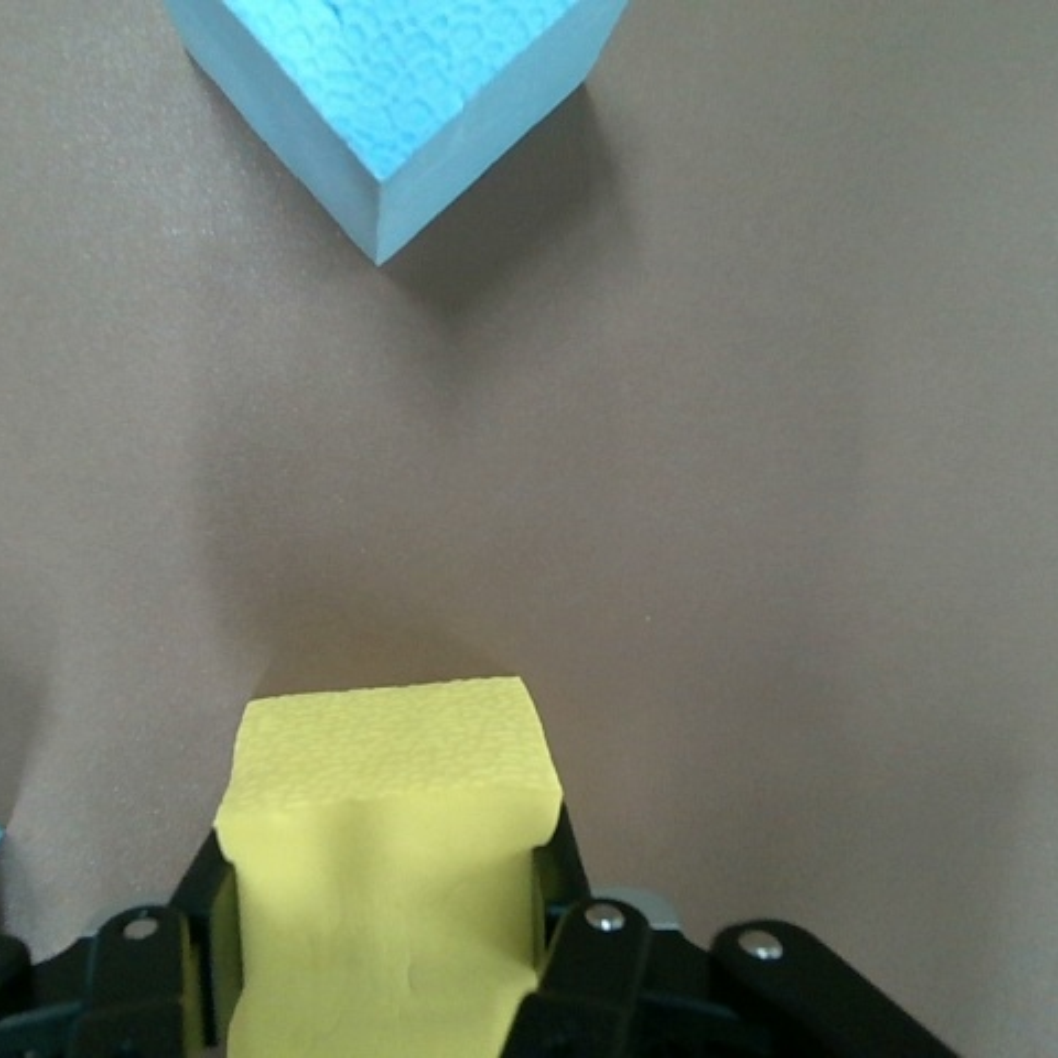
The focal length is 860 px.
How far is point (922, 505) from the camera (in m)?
0.194
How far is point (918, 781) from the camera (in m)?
0.204
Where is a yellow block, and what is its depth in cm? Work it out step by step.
Position in the image: (384, 816)
Edges: (236, 868), (530, 868)
Span in the image = 530 - 236 = 294 px
True span ≈ 4.5 cm
Distance from the camera = focal length × true span / span in the image = 860 × 4.5 / 294 = 13.2 cm
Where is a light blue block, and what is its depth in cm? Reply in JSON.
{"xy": [389, 100], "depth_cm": 12.0}
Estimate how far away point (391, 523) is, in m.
0.186
